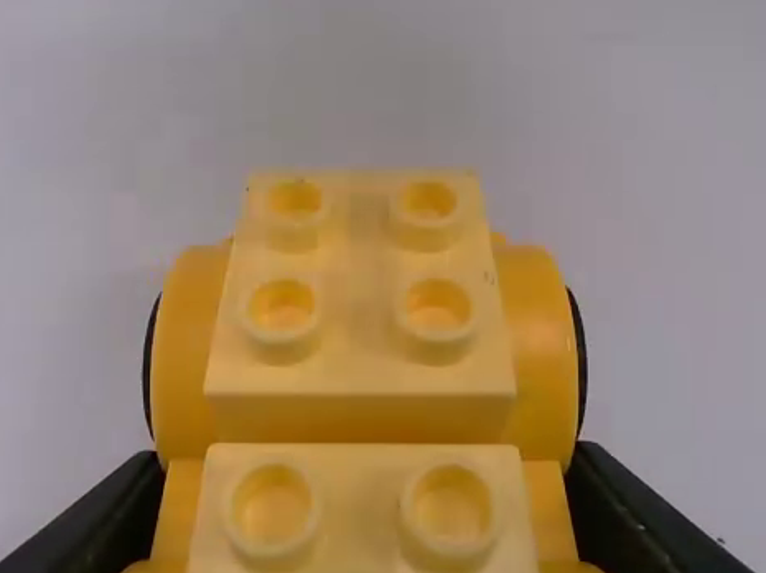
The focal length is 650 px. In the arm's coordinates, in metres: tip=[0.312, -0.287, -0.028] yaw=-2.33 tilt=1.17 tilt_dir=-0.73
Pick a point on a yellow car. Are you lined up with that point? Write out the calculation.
Yellow car: pixel (361, 374)
Where the gripper would land, going straight down: (365, 484)
Gap right in the image ≈ 0.002 m
Gap up in the image ≈ -0.001 m
Image right, in the arm's axes = (cos(yaw), sin(yaw)) = (cos(-2.33), sin(-2.33)) = (-0.688, -0.725)
Image up, in the arm's axes = (-sin(yaw), cos(yaw)) = (0.725, -0.688)
Move = gap right · image right + gap up · image up = 0.002 · (-0.688, -0.725) + (-0.001) · (0.725, -0.688) = (-0.002, -0.001) m
Goal = tip + move = (0.312, -0.287) + (-0.002, -0.001) = (0.310, -0.288) m
Distance to move = √((-0.002)² + (-0.001)²) = 0.002 m
Lined up (within 0.02 m)? 0.002 < 0.02, so yes
